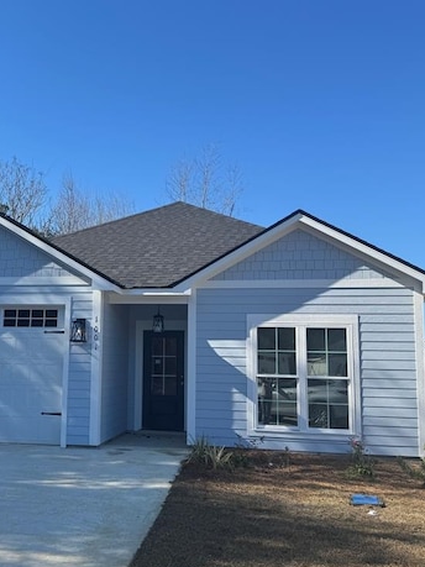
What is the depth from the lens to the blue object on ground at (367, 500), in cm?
587.9
